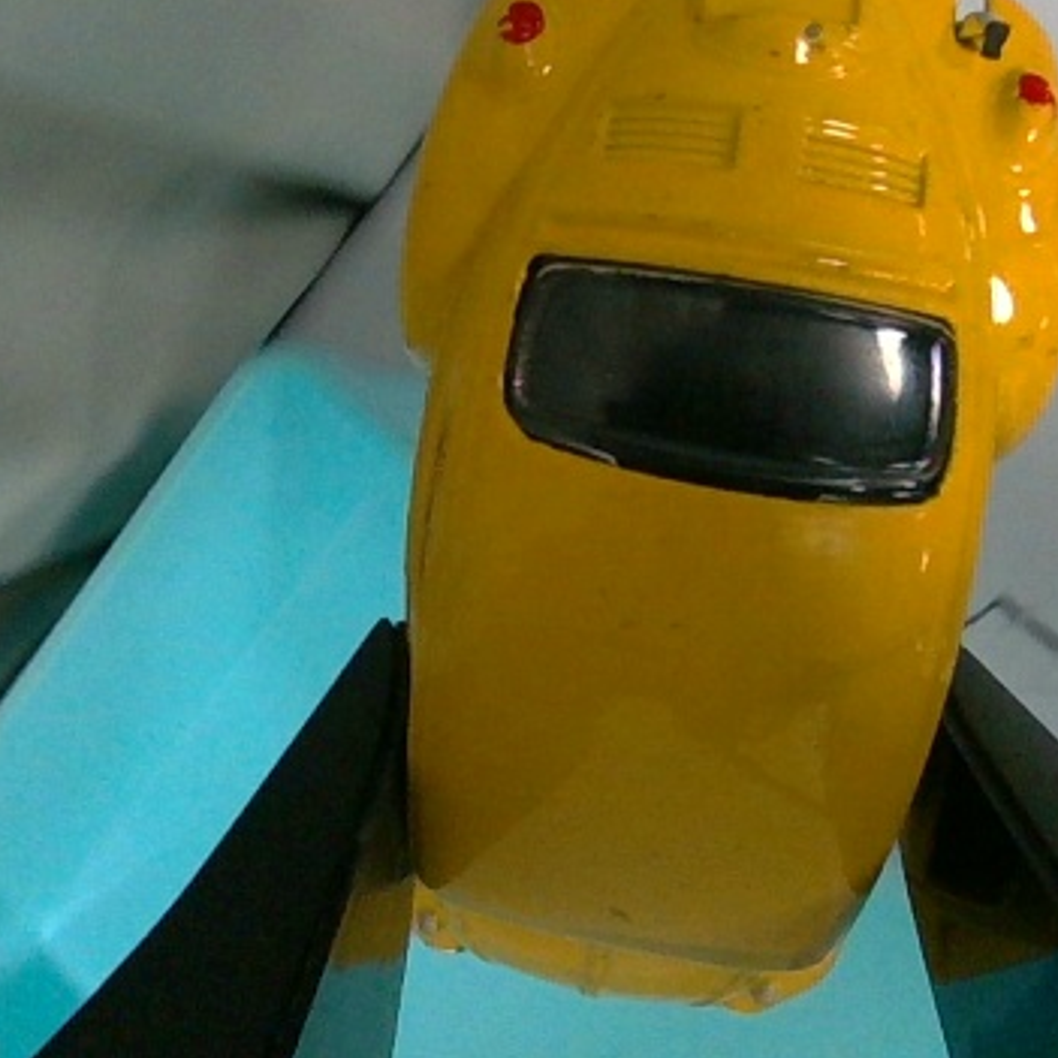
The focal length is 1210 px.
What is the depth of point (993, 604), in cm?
29.4
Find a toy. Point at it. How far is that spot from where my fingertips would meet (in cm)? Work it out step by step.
Where the fingertips would meet: at (626, 629), depth ~ 10.2 cm
Toy: at (739, 281), depth ~ 7.1 cm
Ahead = object depth - fingertip depth = 7.1 - 10.2 = -3.1 cm
Right of the fingertips ~ 0.4 cm
Down from the fingertips ~ -2.7 cm
Straight-line distance = sqrt(ahead**2 + right**2 + down**2) = sqrt((-3.1)**2 + 0.4**2 + (-2.7)**2) = 4.1 cm
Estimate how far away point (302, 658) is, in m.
0.33
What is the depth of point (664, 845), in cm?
8.0
